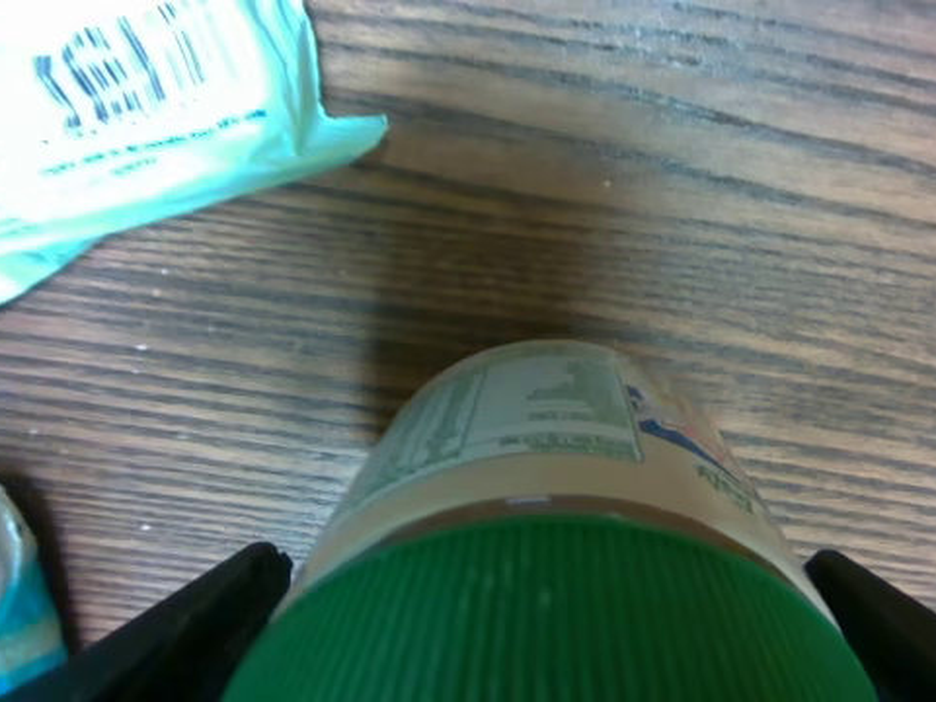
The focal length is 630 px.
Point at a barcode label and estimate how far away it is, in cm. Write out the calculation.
Position in the image: (131, 65)
Opposite edges: (51, 98), (214, 33)
Size in pixels = √((214 - 51)² + (98 - 33)²) = 175 px
True size ≈ 2.2 cm
Distance = focal length · true size / size in pixels = 630 · 2.2 / 175 = 7.9 cm
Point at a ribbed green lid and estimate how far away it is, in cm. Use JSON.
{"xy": [517, 607], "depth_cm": 5.4}
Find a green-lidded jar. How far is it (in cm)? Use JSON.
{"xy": [552, 562], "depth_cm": 5.8}
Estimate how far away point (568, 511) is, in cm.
6.3
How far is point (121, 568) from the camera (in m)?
0.126
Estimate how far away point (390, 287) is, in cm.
11.2
